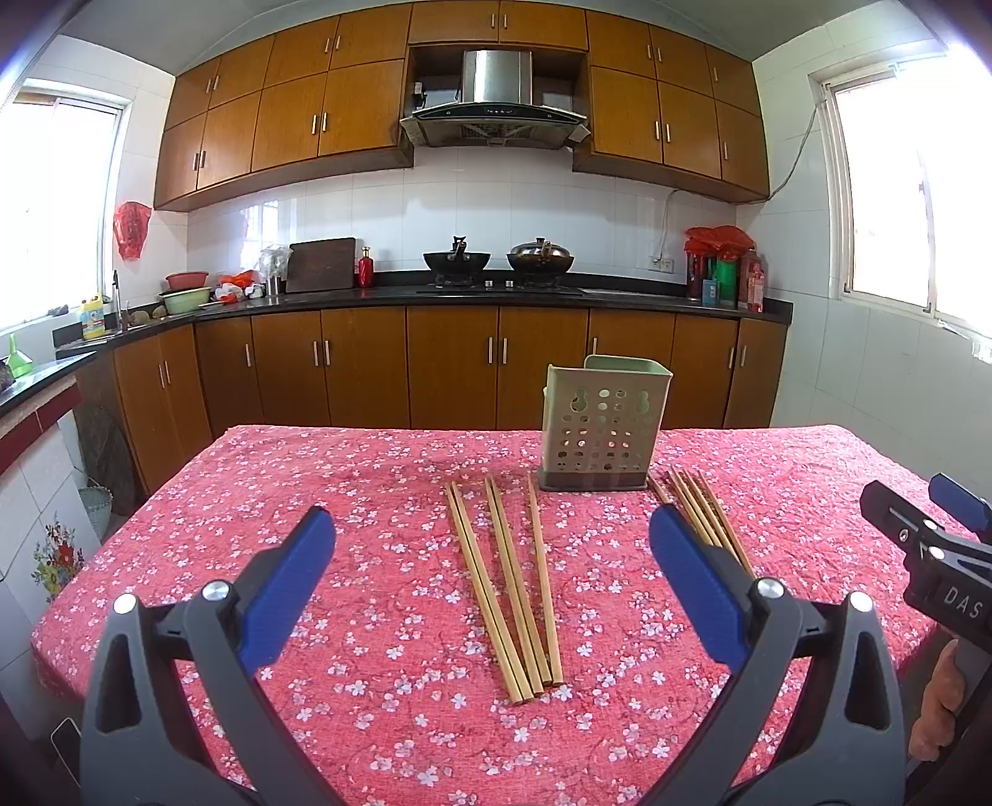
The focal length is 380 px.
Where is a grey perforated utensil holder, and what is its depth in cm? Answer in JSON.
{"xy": [604, 410], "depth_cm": 38.1}
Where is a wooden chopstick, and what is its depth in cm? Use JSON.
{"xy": [535, 513], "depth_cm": 36.4}
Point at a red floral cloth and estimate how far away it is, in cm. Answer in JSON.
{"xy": [384, 681], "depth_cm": 18.6}
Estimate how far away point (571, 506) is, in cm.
38.1
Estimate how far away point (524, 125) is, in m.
1.427
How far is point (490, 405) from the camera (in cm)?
163.8
